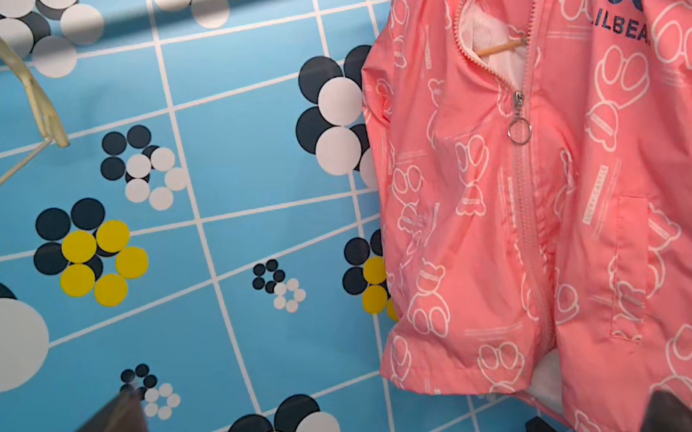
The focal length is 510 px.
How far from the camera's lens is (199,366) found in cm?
64.8

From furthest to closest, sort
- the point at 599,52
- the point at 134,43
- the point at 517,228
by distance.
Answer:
the point at 134,43 → the point at 517,228 → the point at 599,52

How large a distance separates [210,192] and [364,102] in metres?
0.21

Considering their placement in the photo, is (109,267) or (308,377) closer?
(109,267)

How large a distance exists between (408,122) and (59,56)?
38.9 cm

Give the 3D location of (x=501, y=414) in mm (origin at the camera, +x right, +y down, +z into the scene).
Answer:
(219, 251, 733)

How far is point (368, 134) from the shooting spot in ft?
1.90

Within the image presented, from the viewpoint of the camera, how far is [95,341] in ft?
2.04

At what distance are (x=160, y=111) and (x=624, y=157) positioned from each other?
18.93 inches

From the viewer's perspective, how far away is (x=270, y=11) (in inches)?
22.96

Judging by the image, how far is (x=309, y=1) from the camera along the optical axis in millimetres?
588

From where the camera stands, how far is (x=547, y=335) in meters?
0.45

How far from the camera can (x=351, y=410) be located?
2.278 ft

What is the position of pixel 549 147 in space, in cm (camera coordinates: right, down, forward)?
(17.3, -5.6, 41.3)

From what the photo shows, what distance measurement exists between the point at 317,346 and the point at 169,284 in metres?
0.19

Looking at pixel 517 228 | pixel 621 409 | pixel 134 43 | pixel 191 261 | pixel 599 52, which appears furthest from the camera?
pixel 191 261

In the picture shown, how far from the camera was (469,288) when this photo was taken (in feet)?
1.51

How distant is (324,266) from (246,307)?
0.10 m

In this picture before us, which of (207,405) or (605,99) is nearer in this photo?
(605,99)

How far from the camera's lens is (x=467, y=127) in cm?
44.8

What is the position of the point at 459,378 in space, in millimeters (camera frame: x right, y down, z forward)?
(104, 133, 475)

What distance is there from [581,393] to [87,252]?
51.8 centimetres
